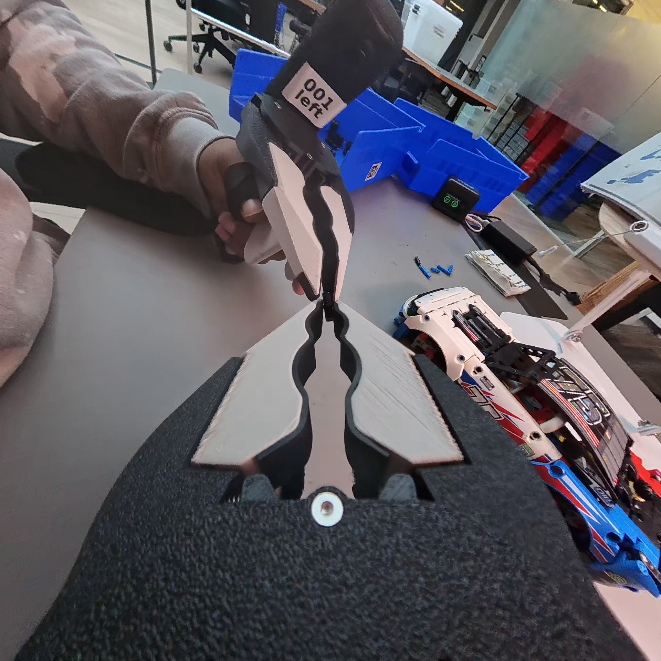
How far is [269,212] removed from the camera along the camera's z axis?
15.8 centimetres

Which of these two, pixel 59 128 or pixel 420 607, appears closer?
pixel 420 607

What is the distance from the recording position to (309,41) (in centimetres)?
17.1

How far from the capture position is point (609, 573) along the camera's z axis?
19.3 cm

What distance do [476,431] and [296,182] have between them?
0.164m

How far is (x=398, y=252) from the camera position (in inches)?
16.19

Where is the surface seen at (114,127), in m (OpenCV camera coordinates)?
(-0.185, -0.174, 0.237)

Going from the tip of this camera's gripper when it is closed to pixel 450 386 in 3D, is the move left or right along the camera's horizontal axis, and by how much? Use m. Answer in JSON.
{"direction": "right", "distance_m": 0.036}

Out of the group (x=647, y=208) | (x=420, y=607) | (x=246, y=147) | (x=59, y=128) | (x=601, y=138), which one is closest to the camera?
(x=420, y=607)

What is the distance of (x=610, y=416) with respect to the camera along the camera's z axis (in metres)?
0.235

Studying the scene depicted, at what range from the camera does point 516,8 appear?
433.1cm

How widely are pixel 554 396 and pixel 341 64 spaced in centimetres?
28.2

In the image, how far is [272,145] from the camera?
0.563 ft

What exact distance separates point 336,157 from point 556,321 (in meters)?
0.491

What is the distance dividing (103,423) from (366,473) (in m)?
0.168

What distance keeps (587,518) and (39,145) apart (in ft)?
1.795

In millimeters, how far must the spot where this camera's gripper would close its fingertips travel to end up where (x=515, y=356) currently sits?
214

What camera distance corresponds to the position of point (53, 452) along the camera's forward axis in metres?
0.147

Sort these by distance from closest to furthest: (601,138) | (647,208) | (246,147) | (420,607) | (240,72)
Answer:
(420,607) → (246,147) → (647,208) → (240,72) → (601,138)

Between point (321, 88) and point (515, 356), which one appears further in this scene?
point (515, 356)

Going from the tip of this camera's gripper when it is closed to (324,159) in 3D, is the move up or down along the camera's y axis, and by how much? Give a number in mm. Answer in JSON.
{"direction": "up", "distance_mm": 115}

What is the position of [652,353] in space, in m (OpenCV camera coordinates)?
(2.805, 0.199, 2.413)

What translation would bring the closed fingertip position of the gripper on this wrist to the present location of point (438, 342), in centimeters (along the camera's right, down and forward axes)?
(10.0, 2.5, 10.4)

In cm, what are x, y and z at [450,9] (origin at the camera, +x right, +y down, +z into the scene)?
(215.4, -574.6, 496.4)

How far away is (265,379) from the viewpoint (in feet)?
0.282

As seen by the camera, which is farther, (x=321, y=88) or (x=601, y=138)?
(x=601, y=138)

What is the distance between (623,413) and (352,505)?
0.490 m
